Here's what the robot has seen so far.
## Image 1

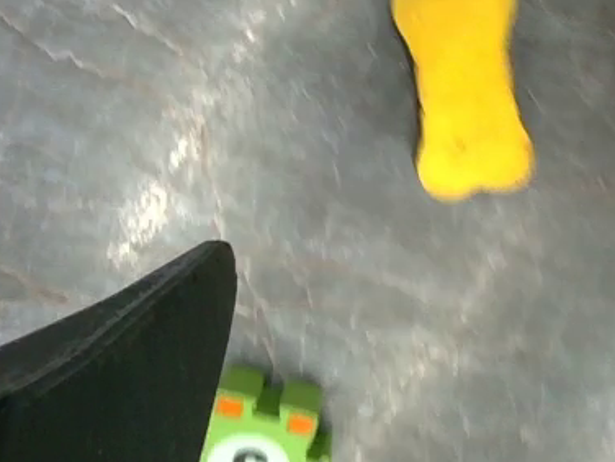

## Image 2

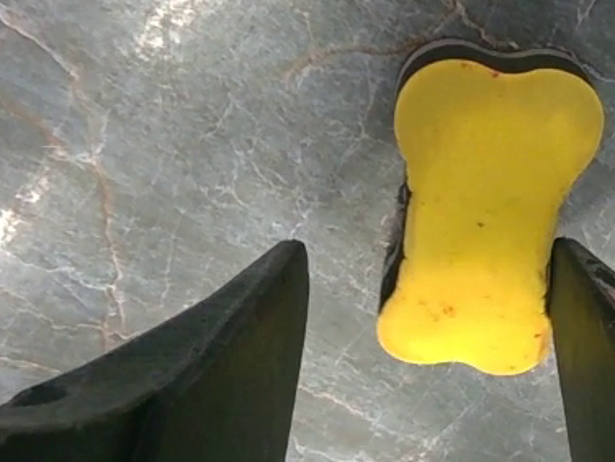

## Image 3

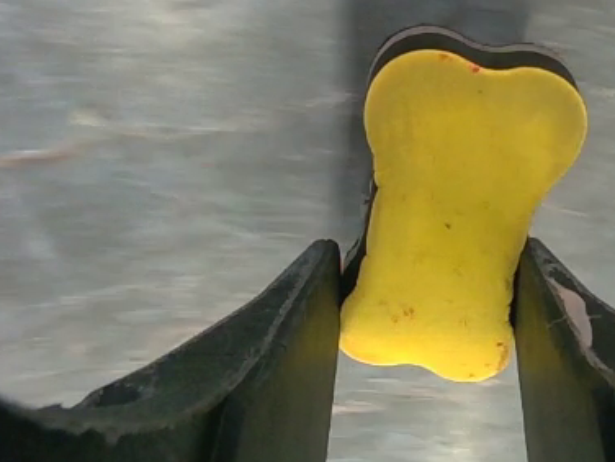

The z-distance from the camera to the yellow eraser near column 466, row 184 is 11.9 centimeters.
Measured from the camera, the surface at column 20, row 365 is 19.8 centimeters away.
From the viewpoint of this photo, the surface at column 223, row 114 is 16.0 centimeters away.
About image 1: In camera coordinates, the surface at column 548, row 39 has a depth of 22.1 centimeters.
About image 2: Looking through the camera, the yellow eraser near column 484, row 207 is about 12.2 centimeters away.
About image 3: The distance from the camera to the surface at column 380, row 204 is 12.7 centimeters.
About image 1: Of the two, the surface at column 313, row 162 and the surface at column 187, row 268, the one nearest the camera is the surface at column 187, row 268.
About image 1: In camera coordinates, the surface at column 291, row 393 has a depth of 26.1 centimeters.
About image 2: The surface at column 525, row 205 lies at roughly 12.1 centimeters from the camera.
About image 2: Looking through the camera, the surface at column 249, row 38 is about 14.2 centimeters away.
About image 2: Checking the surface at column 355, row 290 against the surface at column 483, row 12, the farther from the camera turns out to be the surface at column 355, row 290.
